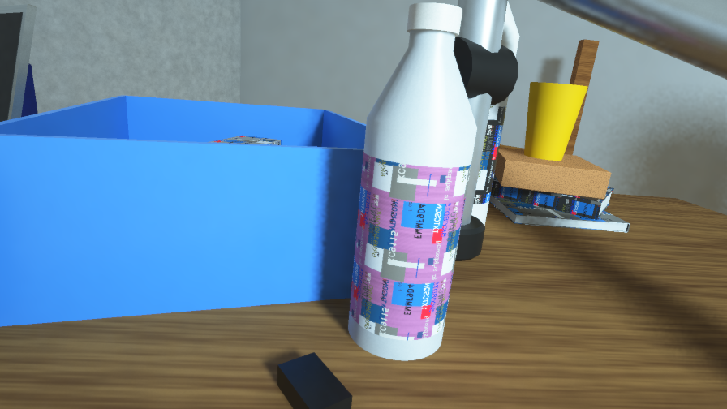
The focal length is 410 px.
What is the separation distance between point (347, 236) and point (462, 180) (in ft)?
0.356

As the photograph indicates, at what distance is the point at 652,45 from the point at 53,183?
1.396 ft

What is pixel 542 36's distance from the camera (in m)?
2.470

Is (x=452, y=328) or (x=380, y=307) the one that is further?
(x=452, y=328)

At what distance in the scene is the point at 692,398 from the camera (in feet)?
0.813

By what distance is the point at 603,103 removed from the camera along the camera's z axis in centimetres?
236.8

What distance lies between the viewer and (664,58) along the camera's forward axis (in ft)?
7.155

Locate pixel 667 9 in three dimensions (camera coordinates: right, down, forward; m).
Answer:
(0.217, -0.140, 0.290)

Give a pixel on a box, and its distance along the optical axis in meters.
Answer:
(551, 174), 0.581 meters

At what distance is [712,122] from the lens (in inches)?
83.62

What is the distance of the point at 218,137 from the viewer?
2.069ft

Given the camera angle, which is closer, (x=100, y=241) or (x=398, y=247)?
(x=398, y=247)

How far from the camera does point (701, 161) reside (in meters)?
2.179

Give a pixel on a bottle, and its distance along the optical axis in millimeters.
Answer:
(412, 194), 226 millimeters

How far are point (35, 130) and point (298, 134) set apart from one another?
0.393 metres

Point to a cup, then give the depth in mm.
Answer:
[551,118], 608 mm

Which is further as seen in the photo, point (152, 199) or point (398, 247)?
point (152, 199)

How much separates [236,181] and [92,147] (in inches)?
3.29

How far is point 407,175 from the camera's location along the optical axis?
0.224 metres

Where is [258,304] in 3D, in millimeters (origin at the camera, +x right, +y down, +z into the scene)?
(-79, 75, 304)
